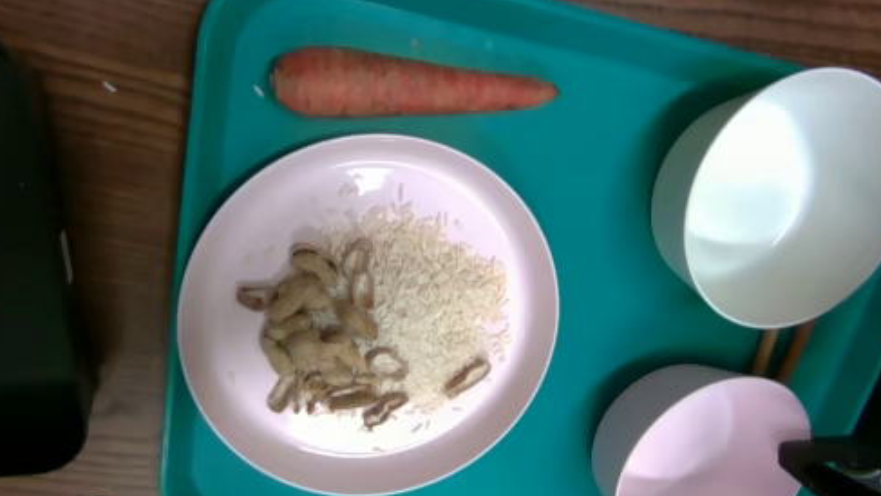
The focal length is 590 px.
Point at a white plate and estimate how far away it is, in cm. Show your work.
Location: (357, 172)
Edges: (178, 314), (556, 314)
Size in pixels = 556 - 178 = 378 px
Physical size ~ 18.5 cm
Depth = focal length * physical size / size in pixels = 590 * 18.5 / 378 = 28.9 cm
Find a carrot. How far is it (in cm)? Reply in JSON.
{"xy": [333, 82], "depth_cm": 24.0}
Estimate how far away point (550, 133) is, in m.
0.29
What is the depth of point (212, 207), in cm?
26.9
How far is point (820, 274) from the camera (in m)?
0.30
